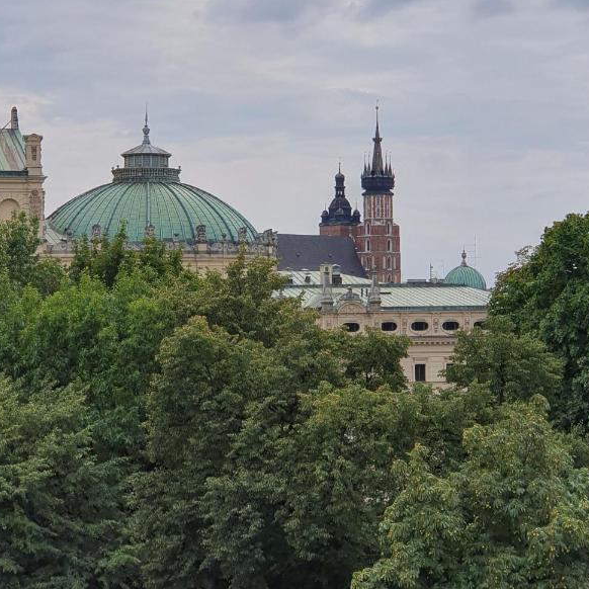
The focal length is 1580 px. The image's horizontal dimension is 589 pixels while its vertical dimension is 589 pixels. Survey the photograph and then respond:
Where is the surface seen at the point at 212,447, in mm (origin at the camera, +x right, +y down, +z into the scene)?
(-2283, 4243, 44062)

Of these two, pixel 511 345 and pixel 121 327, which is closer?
pixel 511 345

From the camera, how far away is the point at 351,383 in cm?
4464

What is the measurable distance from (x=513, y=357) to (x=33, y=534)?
14.6 m

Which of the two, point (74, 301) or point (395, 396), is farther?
point (74, 301)

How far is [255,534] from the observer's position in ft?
134

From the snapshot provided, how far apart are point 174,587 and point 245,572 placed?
344 cm

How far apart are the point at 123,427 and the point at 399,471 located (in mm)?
16526

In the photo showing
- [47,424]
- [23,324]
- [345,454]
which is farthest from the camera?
[23,324]

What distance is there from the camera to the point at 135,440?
51.7 m

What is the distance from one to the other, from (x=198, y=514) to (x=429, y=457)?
6.68 metres

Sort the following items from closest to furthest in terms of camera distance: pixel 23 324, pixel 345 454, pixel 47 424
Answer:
pixel 345 454 < pixel 47 424 < pixel 23 324

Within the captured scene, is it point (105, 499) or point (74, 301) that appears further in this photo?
point (74, 301)

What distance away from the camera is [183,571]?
142 feet

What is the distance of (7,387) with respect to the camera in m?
51.1

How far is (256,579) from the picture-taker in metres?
41.8

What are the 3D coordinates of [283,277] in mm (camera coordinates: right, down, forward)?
(-363, -572, 54181)

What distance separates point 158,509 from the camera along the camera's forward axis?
1734 inches

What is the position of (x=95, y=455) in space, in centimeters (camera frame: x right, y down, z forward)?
(-615, 499, 4930)

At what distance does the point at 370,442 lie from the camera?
4021 cm

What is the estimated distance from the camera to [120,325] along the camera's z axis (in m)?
55.1

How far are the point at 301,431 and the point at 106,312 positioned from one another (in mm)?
16532

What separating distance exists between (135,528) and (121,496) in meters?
3.88
